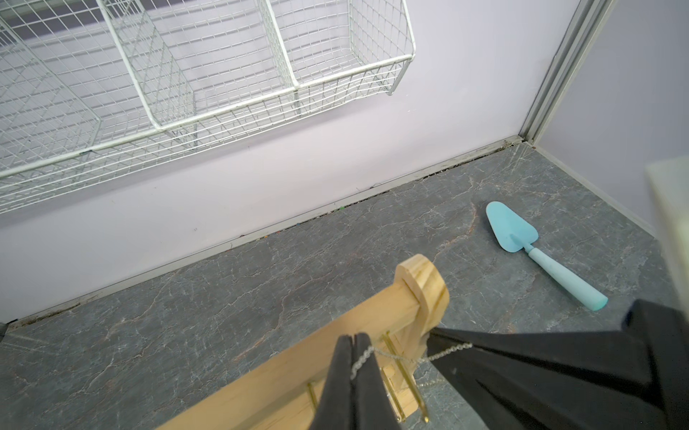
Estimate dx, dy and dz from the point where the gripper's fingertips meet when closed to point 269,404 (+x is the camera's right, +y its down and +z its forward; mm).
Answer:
(-32, 23, 2)

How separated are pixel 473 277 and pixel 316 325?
0.864 feet

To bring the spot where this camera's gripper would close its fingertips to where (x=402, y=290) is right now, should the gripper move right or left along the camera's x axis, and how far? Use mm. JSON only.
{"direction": "right", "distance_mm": 28}

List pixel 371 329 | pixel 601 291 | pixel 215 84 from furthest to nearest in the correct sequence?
pixel 601 291
pixel 215 84
pixel 371 329

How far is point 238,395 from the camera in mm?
99

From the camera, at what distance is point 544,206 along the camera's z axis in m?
0.461

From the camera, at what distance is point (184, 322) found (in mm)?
404

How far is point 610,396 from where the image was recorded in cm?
7.6

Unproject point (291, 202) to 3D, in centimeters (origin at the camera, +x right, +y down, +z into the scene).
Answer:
(-11.7, -1.8, 51.0)

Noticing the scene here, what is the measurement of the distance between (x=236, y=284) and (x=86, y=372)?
0.791ft

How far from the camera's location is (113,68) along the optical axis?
0.902 feet

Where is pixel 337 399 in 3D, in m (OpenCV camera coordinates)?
(-0.003, 0.047, 0.065)

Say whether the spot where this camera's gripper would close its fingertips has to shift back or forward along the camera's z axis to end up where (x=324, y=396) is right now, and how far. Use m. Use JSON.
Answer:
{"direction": "back", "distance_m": 0.030}

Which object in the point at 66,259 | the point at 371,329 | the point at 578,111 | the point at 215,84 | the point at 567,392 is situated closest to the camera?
the point at 567,392

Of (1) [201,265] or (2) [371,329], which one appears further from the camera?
(1) [201,265]

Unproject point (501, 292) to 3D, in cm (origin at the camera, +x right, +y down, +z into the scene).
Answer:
(23.9, 11.7, 37.6)

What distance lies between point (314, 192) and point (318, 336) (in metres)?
0.416

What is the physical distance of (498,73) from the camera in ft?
1.551

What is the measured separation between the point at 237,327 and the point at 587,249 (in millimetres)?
591

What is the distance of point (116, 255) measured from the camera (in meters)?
0.451

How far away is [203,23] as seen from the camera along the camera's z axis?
0.276m

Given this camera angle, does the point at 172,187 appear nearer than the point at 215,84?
No

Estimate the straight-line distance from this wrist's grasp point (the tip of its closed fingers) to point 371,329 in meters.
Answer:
0.022

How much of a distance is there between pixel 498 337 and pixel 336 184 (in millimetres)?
437

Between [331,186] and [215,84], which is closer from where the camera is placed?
[215,84]

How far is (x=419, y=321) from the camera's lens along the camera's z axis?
121 millimetres

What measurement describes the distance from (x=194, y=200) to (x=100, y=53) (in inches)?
8.73
